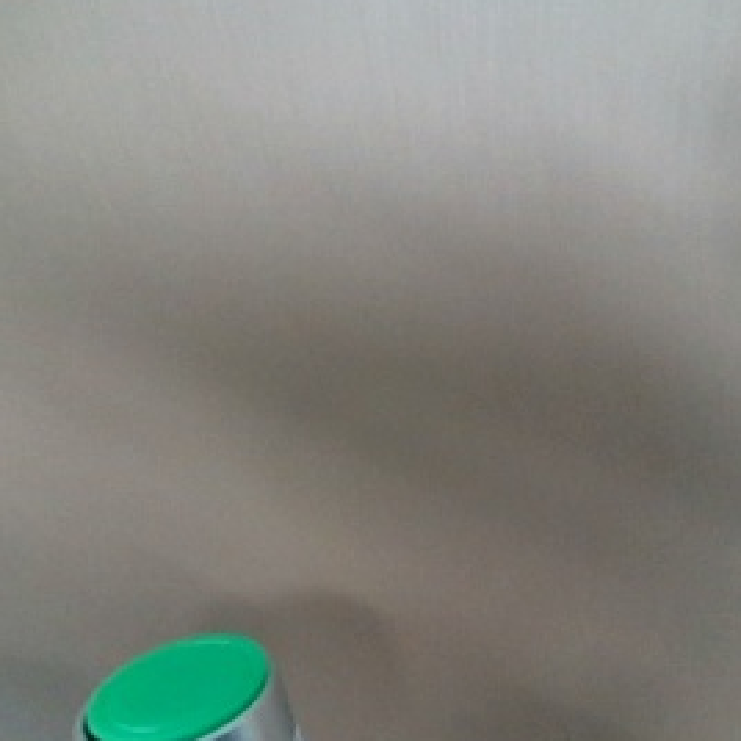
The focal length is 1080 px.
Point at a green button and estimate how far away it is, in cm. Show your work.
Position in the image: (183, 689)
Opposite edges: (91, 737), (264, 650)
Size in the image = √((264 - 91)² + (737 - 650)²) = 194 px
Actual size ≈ 2.5 cm
Depth = focal length · actual size / size in the image = 1080 · 2.5 / 194 = 13.9 cm
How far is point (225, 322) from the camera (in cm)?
17.1
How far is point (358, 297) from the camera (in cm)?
16.7
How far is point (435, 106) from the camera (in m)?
0.157
